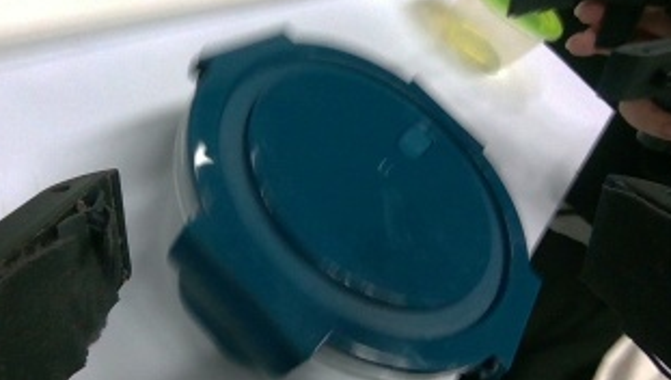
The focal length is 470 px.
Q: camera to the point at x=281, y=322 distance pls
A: approx. 12.2 centimeters
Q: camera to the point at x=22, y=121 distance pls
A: approx. 19.2 centimeters
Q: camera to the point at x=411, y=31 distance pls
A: approx. 42.8 centimeters
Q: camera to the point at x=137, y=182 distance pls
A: approx. 20.4 centimeters
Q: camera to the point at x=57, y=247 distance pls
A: approx. 6.7 centimeters
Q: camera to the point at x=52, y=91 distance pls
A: approx. 20.7 centimeters
